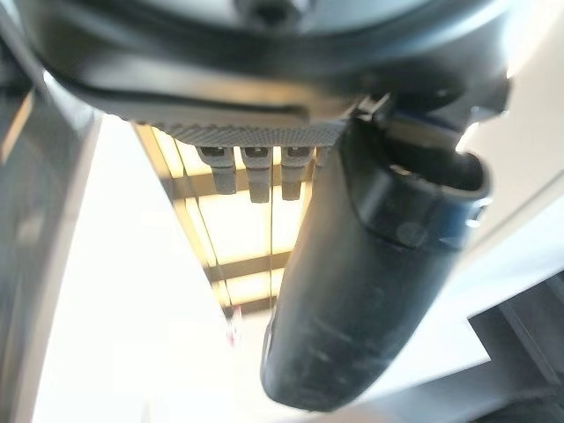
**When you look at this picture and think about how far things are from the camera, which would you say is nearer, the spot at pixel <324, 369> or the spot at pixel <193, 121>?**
The spot at pixel <193, 121>

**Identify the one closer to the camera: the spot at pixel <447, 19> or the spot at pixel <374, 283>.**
The spot at pixel <447, 19>

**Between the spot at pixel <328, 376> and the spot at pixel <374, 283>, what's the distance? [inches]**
1.6 inches

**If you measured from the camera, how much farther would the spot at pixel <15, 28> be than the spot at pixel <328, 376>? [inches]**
7.2 inches

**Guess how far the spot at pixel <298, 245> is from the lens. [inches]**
3.3 inches

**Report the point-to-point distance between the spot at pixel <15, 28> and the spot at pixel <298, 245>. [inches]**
15.9 inches

